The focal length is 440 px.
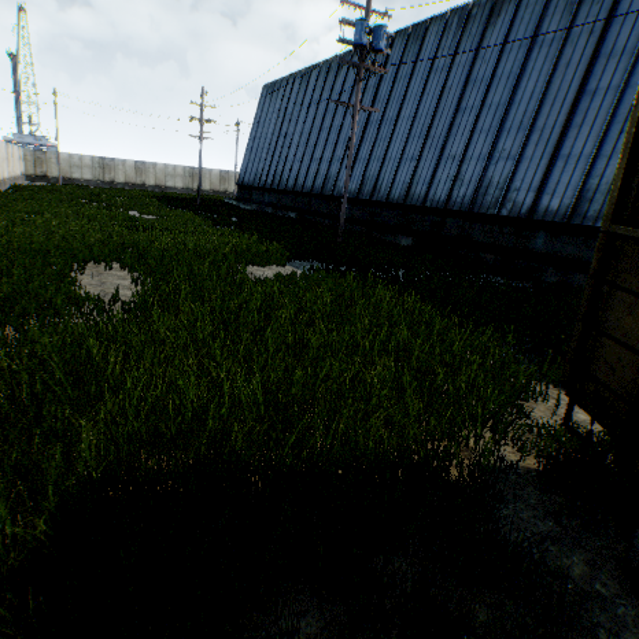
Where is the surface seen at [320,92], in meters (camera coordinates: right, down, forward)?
(-0.02, -16.79, 32.68)

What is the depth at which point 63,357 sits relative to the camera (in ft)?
16.1

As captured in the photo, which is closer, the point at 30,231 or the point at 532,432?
the point at 532,432

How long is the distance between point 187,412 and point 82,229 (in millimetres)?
13071

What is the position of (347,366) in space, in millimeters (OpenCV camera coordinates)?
(345, 604, 5598)

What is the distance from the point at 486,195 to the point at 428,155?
15.2ft

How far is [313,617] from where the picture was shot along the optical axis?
8.85 ft

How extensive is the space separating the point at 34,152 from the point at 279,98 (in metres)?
30.6

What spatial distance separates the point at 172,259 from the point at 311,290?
4.53 metres

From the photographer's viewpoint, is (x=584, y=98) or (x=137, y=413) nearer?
(x=137, y=413)

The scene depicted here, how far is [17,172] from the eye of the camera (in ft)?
135

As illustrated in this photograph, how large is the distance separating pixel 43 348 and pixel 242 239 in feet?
39.8

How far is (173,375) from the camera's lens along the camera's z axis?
4.59m

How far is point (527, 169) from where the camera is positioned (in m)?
17.4

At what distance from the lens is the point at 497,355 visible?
6817mm

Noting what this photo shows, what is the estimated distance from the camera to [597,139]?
15431mm

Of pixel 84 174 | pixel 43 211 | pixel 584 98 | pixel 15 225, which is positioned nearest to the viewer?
pixel 15 225

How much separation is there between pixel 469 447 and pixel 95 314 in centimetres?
646

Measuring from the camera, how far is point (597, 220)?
14956 mm

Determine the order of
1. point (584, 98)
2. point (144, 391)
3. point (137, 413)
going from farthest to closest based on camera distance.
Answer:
point (584, 98) > point (144, 391) > point (137, 413)

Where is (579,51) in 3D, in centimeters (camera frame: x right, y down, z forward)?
(934, -967, 1652)

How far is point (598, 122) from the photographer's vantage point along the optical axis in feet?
50.8

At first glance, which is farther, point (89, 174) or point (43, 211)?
point (89, 174)
